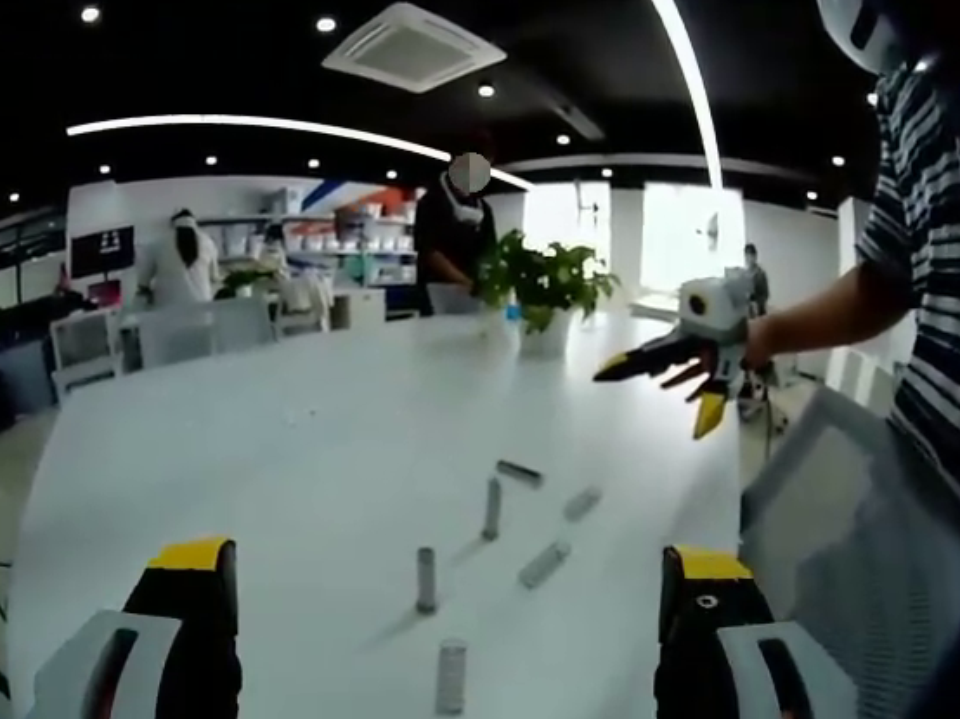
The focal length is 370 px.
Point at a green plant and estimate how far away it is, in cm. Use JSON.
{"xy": [553, 278], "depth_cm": 88.9}
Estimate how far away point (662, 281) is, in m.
4.280
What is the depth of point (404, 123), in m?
3.876
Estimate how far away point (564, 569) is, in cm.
26.1
